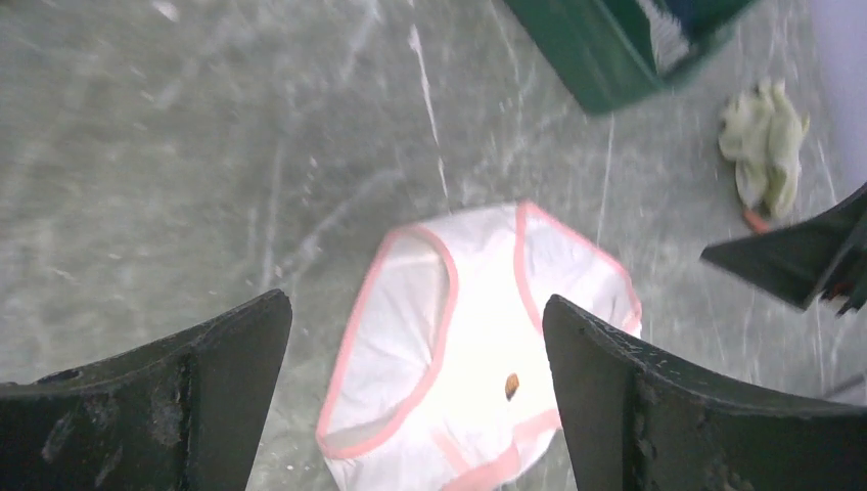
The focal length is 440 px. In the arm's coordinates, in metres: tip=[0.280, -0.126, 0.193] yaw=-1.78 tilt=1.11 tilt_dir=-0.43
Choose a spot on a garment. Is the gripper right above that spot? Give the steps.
Garment: at (422, 429)
Going straight down, the gripper lands at: (323, 314)
Error right in the picture ≈ 0.078 m
Error up in the picture ≈ -0.084 m
Picture right, in the arm's axes = (cos(yaw), sin(yaw)) = (cos(-1.78), sin(-1.78)) = (-0.208, -0.978)
Picture up, in the arm's axes = (-sin(yaw), cos(yaw)) = (0.978, -0.208)
Move = error right × picture right + error up × picture up = 0.078 × (-0.208, -0.978) + (-0.084) × (0.978, -0.208) = (-0.098, -0.059) m
New position = tip + move = (0.280, -0.126) + (-0.098, -0.059) = (0.182, -0.185) m
Length of the move = √((-0.098)² + (-0.059)²) = 0.114 m
Lined up (within 0.02 m)? 0.114 ≥ 0.02, so no
